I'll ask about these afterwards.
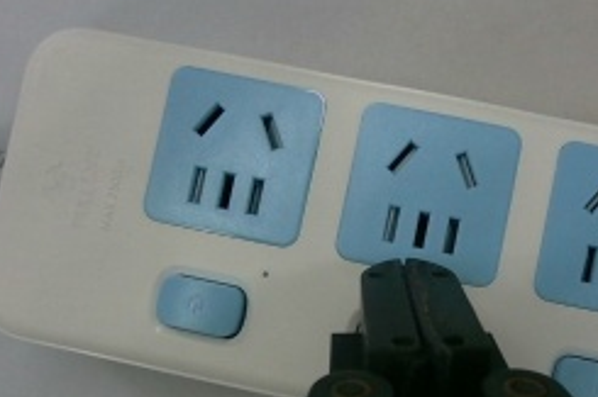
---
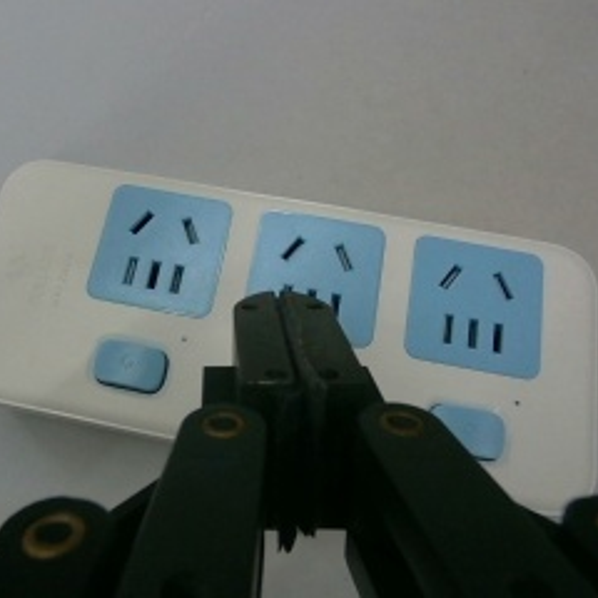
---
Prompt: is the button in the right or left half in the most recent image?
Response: left

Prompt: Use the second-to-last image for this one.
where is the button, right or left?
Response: left

